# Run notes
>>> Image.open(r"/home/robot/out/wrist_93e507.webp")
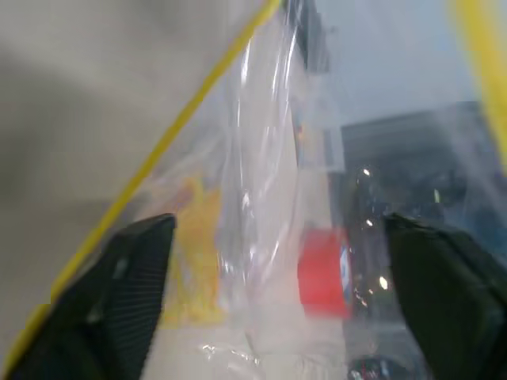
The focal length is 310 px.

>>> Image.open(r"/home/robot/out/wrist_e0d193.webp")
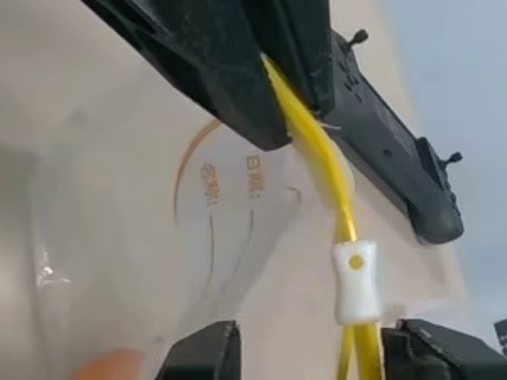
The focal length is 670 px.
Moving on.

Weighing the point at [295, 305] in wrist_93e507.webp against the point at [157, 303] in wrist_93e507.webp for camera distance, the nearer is the point at [157, 303] in wrist_93e507.webp.
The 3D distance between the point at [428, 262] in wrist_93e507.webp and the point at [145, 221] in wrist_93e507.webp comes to 7.5 cm.
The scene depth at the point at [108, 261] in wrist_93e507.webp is 6.6 cm.
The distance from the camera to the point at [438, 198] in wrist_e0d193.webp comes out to 51.5 cm.
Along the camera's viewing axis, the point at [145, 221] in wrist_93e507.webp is 9.1 cm out.
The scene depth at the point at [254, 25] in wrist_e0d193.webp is 10.2 cm.
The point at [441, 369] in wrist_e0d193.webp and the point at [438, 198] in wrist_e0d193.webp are 45.9 cm apart.
